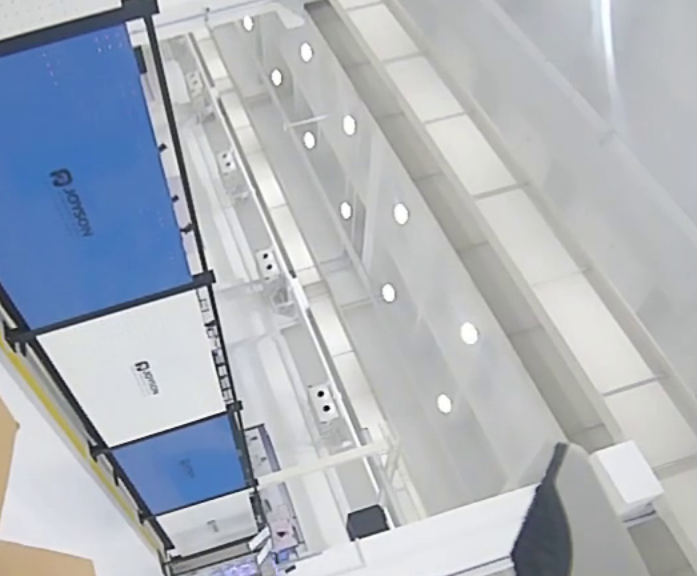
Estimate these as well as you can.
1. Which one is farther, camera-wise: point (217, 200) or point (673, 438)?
Point (217, 200)
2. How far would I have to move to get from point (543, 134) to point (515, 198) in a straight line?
0.54 m
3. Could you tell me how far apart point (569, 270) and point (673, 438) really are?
1.53 m
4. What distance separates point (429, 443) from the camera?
6.49 m
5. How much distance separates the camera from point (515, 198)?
6.00 m
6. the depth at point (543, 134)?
5.77 m
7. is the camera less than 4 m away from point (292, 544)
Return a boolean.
False
